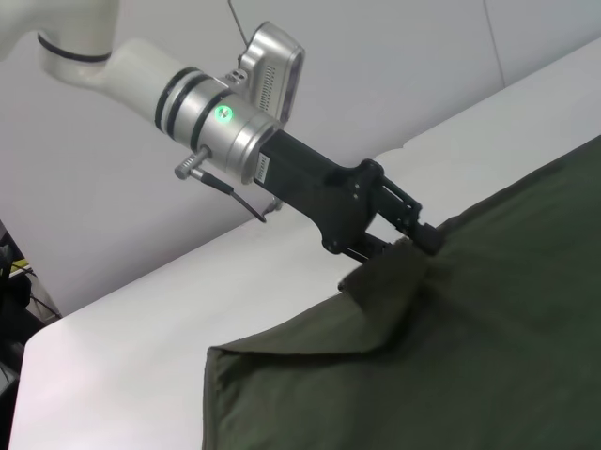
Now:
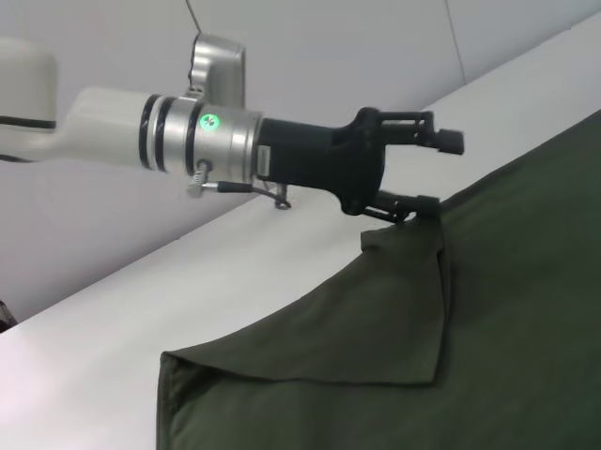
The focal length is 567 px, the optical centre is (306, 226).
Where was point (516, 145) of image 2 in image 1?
[558, 144]
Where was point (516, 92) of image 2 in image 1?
[556, 94]
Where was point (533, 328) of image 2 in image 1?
[580, 317]
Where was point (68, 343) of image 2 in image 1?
[113, 332]
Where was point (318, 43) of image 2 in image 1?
[358, 45]
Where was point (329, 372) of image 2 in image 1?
[372, 358]
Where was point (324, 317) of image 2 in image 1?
[365, 307]
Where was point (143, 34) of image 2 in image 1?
[188, 36]
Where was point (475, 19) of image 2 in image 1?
[514, 22]
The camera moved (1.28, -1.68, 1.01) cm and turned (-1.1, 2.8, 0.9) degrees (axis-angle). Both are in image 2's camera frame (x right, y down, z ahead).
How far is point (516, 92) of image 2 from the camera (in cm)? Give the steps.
Match in image 1: (556, 94)
Lens distortion: small
Without the rotation = (556, 94) rotated by (1.1, -2.8, -0.9) degrees = (523, 82)
Shift in y = 82 - 92 = -10 px
Pixels from centre = 82 - 226 = -144 px
Depth = (focal length * move down - pixels from centre * move ahead) / shift = (567 * (-1.68) - (-144) * 1.01) / (-10) = (-952.56 - (-145.44)) / (-10) = -807.12 / (-10) = 80.7 cm
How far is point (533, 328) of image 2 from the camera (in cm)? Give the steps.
Match in image 1: (580, 317)
Lens distortion: small
Without the rotation = (580, 317) rotated by (1.1, -2.8, -0.9) degrees = (547, 300)
Shift in y = 300 - 328 = -28 px
Pixels from centre = 300 - 226 = 74 px
Depth = (focal length * move down - pixels from centre * move ahead) / shift = (567 * (-1.68) - 74 * 1.01) / (-28) = (-952.56 - 74.74) / (-28) = -1027.3 / (-28) = 36.7 cm
